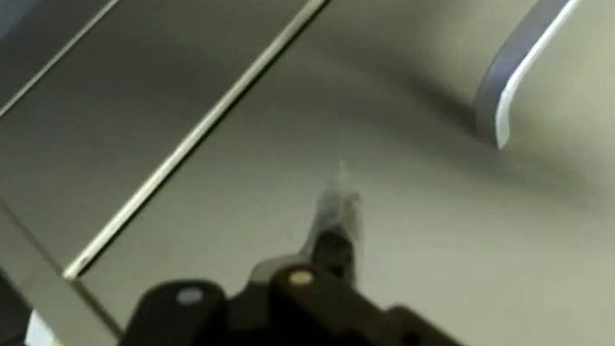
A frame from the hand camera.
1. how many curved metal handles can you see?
There is one curved metal handle.
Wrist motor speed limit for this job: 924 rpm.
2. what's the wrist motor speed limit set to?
924 rpm
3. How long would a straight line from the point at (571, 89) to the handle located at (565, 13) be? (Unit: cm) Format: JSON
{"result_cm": 2.6}
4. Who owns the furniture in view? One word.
Unknown
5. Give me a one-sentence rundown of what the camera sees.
A dark gripper with a blurry pale tip points at a smooth grey-beige panel with a curved silver handle at the upper right and a dark gap line on the left.
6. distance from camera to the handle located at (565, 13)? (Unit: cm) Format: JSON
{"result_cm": 18.4}
